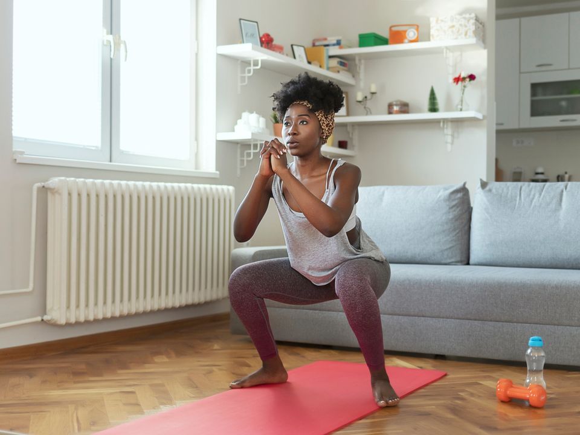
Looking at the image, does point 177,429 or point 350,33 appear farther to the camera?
point 350,33

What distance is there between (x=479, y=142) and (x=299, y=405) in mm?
3160

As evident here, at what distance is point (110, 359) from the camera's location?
3.26 meters

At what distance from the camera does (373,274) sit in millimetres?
2411

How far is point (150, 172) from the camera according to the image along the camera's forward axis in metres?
3.93

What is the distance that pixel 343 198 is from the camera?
2355 millimetres

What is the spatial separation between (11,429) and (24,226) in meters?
1.31

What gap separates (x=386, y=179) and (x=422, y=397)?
10.0 ft

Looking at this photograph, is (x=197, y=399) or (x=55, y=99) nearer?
(x=197, y=399)

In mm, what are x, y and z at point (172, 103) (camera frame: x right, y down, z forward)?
(-671, -655, 4291)

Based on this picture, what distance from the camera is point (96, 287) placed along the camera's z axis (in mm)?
3520

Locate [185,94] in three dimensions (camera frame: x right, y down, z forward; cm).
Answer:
(-61, -72, 437)

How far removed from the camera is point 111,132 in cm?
387

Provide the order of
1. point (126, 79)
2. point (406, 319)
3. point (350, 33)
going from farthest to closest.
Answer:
point (350, 33) > point (126, 79) > point (406, 319)

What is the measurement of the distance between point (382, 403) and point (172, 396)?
735mm

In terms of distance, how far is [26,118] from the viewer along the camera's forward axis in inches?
134

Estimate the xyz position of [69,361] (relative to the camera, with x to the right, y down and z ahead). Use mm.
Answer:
(-940, 614, 3215)

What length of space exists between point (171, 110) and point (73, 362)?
1.65 metres

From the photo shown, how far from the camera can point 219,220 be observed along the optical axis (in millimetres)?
4179

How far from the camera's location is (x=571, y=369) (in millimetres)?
2977

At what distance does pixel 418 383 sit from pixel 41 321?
1.72 meters

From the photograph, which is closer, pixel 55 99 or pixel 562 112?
pixel 55 99

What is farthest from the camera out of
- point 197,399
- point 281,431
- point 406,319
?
point 406,319
